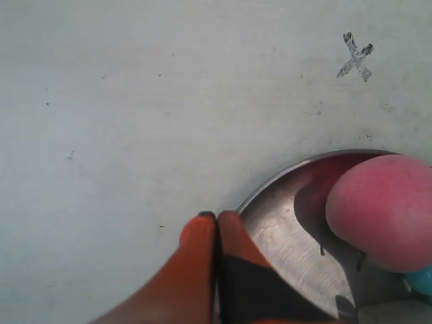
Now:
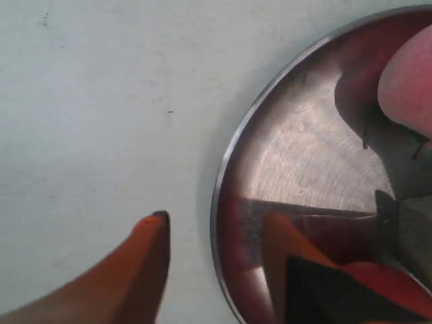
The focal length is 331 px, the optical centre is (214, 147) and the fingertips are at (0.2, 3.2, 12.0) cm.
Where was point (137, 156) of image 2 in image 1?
[131, 265]
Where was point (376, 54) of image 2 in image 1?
[324, 182]
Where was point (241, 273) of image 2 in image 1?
out of view
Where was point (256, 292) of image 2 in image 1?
out of view
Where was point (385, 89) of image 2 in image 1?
[330, 204]
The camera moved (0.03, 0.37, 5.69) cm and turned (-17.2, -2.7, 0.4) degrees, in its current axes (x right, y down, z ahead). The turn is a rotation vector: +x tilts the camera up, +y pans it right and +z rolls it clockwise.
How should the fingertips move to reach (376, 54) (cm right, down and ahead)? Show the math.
Same point in image 1: (324, 182)
Lens distortion: small
Corrected for the turn = (324, 182) rotated by (17.2, 2.7, -0.4) degrees = (343, 81)
Disparity in x = 343 - 376 = -33 px
Pixels from centre = 343 - 214 = 129 px
Depth = (focal length * move right - pixels from centre * move ahead) / disparity = (331 * 0.03 - 129 * 5.69) / (-33) = (9.93 - 734.01) / (-33) = -724.08 / (-33) = 21.9 cm
Right of the camera ≈ 10.5 cm
Down from the camera ≈ -6.1 cm
Offset = (right, down, depth) - fingertips = (10.5, -6.1, 21.9) - (0.2, 3.2, 12.0) = (10.3, -9.3, 9.9) cm
Would the fingertips close on that exact spot? no
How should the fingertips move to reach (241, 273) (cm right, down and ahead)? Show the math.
Same point in image 1: out of view, so can't triangulate
Depth ≈ 23.1 cm
Right of the camera = (x - centre x) * depth / focal length = (241 - 214) * 23.1 / 331 = 1.9 cm
Down from the camera = (y - centre y) * depth / focal length = (273 - 147) * 23.1 / 331 = 8.8 cm
Offset = (right, down, depth) - fingertips = (1.9, 8.8, 23.1) - (0.2, 3.2, 12.0) = (1.7, 5.6, 11.1) cm
Would the fingertips close on that exact spot? no
